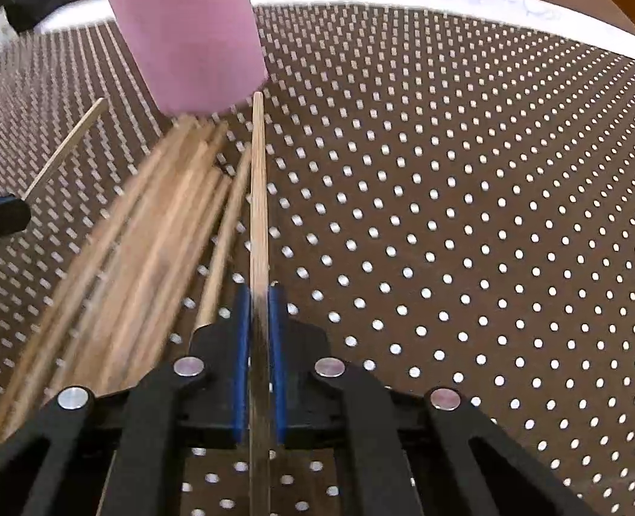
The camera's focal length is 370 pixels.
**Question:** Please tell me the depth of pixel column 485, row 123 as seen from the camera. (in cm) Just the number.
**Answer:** 18.3

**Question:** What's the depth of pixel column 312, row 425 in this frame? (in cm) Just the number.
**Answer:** 7.0

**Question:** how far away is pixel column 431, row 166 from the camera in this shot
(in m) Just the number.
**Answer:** 0.171

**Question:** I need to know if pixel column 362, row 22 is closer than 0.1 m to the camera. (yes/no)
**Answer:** no

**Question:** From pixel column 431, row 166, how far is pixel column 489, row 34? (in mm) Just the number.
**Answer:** 159

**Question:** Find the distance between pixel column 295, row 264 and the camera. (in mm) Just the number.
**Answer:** 152

